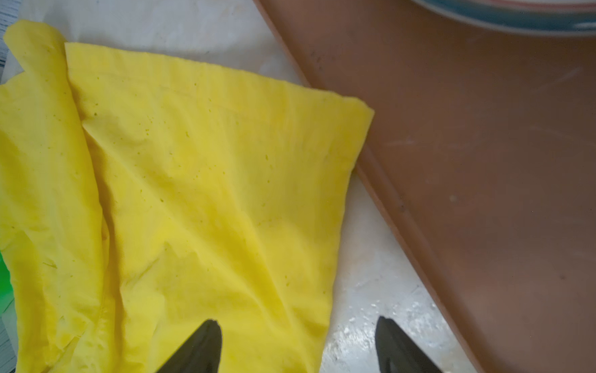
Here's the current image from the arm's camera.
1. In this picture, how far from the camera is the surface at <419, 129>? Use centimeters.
10.5 centimeters
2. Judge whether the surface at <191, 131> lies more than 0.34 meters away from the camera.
no
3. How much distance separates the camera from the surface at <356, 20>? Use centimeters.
11.0 centimeters
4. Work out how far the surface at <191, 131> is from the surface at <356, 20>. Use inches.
4.9 inches
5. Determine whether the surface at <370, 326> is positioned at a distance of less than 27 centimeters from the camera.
yes
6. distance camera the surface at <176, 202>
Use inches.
6.7 inches
